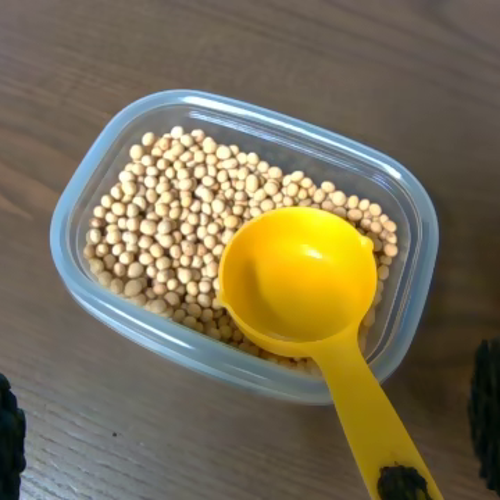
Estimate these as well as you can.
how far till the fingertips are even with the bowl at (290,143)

Approx. 14.9cm

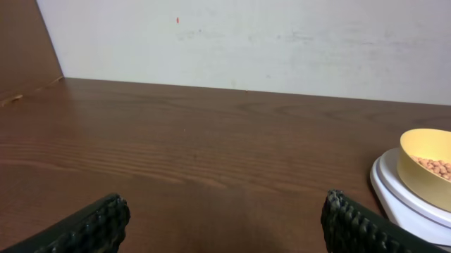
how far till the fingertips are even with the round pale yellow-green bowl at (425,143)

Approx. 19.7cm

